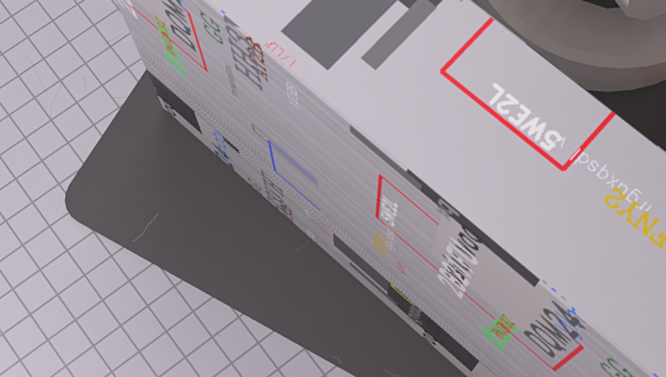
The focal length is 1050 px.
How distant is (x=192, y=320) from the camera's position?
0.48 m

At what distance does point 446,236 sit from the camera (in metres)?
0.33

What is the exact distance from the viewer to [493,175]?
0.31m

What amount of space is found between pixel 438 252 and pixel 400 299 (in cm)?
10.6

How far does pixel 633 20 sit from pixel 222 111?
0.20 m

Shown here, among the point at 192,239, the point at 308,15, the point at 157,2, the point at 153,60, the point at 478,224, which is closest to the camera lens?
the point at 478,224

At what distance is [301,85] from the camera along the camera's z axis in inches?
12.53

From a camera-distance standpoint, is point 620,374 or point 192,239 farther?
point 192,239

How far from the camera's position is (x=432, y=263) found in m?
0.37

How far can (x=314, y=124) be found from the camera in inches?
13.41

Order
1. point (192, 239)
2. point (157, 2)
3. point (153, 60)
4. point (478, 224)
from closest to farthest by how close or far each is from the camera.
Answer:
point (478, 224), point (157, 2), point (153, 60), point (192, 239)

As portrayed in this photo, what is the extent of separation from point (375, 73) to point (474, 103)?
0.03 metres

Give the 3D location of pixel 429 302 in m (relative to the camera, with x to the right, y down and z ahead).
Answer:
(0.038, 0.045, 0.416)

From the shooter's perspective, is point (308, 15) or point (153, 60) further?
point (153, 60)

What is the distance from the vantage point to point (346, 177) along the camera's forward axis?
14.23 inches

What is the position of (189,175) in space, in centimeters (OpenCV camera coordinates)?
(-6.9, -0.6, 50.7)

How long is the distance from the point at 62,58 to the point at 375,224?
224 millimetres

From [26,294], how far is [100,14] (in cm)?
14.7

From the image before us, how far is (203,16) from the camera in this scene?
0.34 metres

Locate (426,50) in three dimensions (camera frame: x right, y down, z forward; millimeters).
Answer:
(28, -42, 318)

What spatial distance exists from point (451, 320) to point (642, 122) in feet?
0.55

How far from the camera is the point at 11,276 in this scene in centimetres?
49.3
